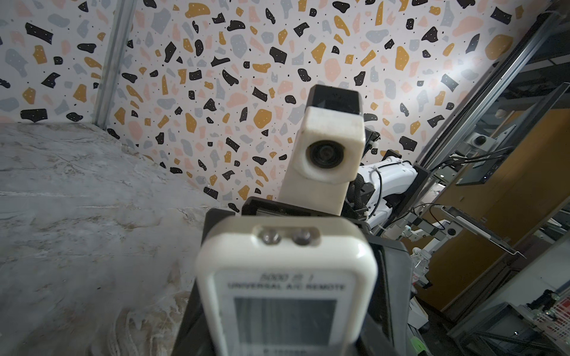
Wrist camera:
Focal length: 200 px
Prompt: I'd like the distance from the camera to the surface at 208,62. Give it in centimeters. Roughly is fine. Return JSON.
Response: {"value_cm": 64}

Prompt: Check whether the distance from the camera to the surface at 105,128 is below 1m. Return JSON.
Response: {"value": true}

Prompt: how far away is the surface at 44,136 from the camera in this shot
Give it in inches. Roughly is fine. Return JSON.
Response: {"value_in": 20}

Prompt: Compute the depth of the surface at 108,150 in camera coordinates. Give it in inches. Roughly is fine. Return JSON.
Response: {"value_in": 23}

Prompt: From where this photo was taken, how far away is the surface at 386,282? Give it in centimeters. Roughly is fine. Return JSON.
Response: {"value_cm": 11}

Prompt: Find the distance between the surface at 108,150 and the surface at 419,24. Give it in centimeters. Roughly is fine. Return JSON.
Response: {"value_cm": 98}

